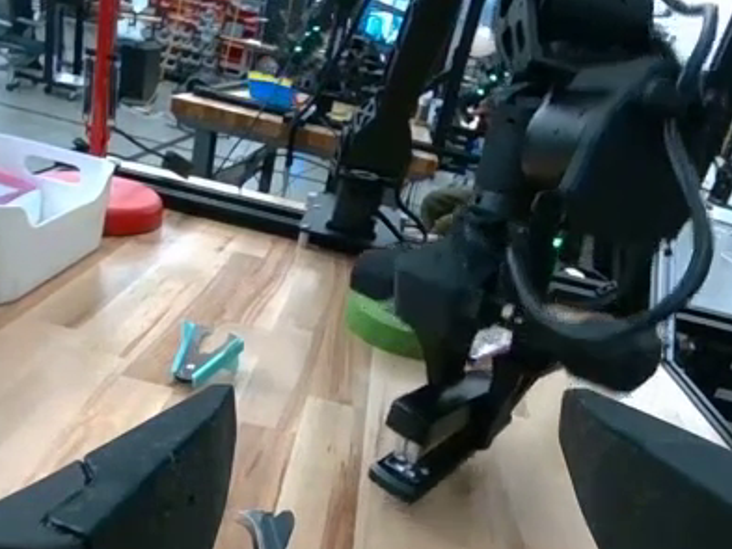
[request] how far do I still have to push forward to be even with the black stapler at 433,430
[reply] roughly 200 mm
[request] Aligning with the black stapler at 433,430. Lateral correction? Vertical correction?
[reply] right 34 mm / down 117 mm
